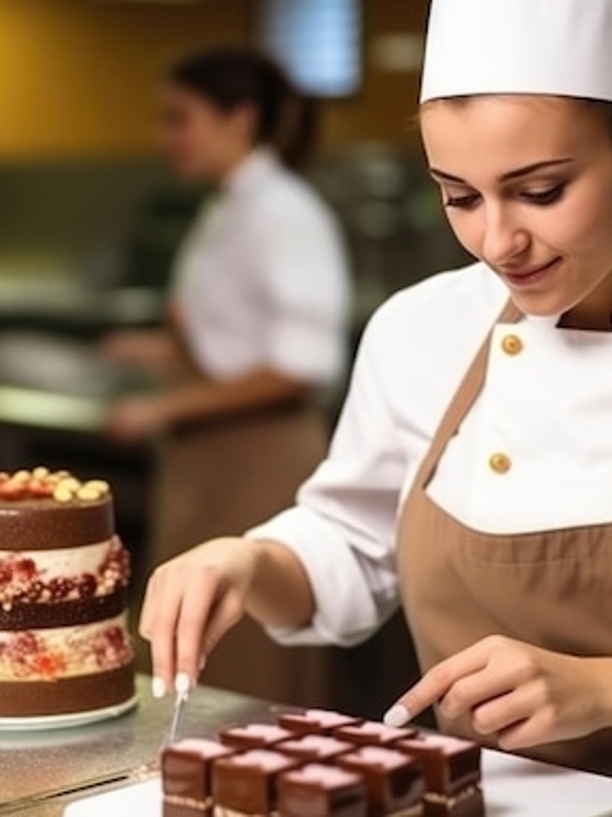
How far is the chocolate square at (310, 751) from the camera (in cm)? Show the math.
Endpoints: (275, 746), (355, 749)
Real size ≈ 5.9 cm
Size in the image = √((355 − 275)² + (749 − 746)²) = 80 px
Focal length ≈ 2040 px
Distance from the camera = focal length × real size / size in the image = 2040 × 5.9 / 80 = 150.4 cm
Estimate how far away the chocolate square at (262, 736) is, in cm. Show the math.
Endpoints: (218, 739), (293, 732)
Real size ≈ 5.7 cm
Size in the image = √((293 − 218)² + (739 − 732)²) = 75 px
Distance from the camera = focal length × real size / size in the image = 2040 × 5.7 / 75 = 155.0 cm
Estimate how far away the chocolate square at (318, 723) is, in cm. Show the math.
Endpoints: (277, 721), (360, 721)
Real size ≈ 6.4 cm
Size in the image = 360 − 277 = 83 px
Distance from the camera = focal length × real size / size in the image = 2040 × 6.4 / 83 = 157.3 cm
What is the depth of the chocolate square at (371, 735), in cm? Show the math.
Endpoints: (333, 734), (419, 732)
Real size ≈ 6.5 cm
Size in the image = √((419 − 333)² + (734 − 732)²) = 86 px
Distance from the camera = focal length × real size / size in the image = 2040 × 6.5 / 86 = 154.2 cm
